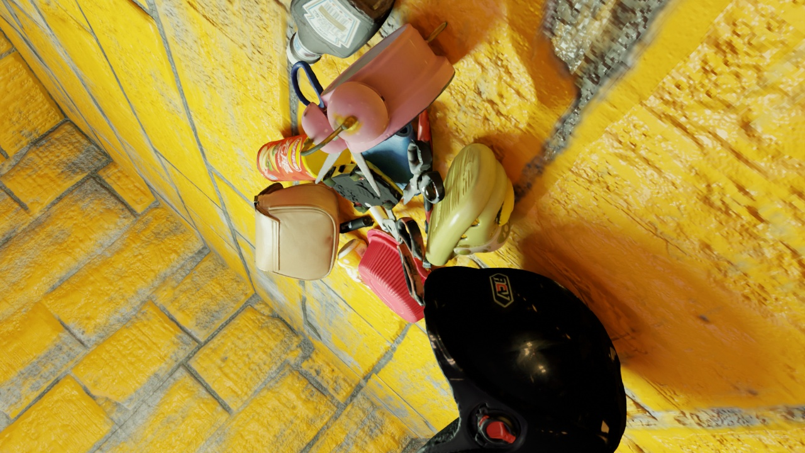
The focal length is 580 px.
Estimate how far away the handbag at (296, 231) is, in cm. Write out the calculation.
Edge pixels: (300, 184), (301, 279)
Actual span parallel to the image plane ≈ 16.8 cm
Span in pixels = √((301 - 300)² + (279 - 184)²) = 95 px
Distance from the camera = focal length × actual span / span in pixels = 580 × 16.8 / 95 = 102.6 cm
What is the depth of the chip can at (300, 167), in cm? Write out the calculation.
Edge pixels: (256, 159), (350, 157)
Actual span parallel to the image plane ≈ 14.2 cm
Span in pixels = √((350 - 256)² + (159 - 157)²) = 94 px
Distance from the camera = focal length × actual span / span in pixels = 580 × 14.2 / 94 = 87.6 cm
